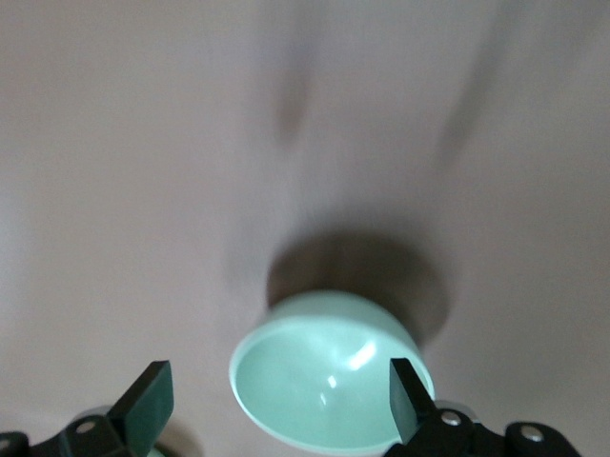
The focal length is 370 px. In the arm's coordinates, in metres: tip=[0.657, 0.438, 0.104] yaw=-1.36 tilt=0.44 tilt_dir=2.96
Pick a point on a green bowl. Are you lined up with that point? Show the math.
Green bowl: pixel (329, 381)
Going straight down, the gripper lands at: (316, 242)
Offset right in the picture ~ 0.013 m
Offset up in the picture ~ -0.117 m
Picture right, in the arm's axes = (cos(yaw), sin(yaw)) = (cos(-1.36), sin(-1.36)) = (0.209, -0.978)
Picture up, in the arm's axes = (-sin(yaw), cos(yaw)) = (0.978, 0.209)
Move = offset right * picture right + offset up * picture up = 0.013 * (0.209, -0.978) + (-0.117) * (0.978, 0.209) = (-0.112, -0.037) m
Target = tip + move = (0.657, 0.438) + (-0.112, -0.037) = (0.545, 0.401) m
Length of the move = sqrt((-0.112)**2 + (-0.037)**2) = 0.118 m
Lined up (within 0.02 m)? 0.118 >= 0.02, so no
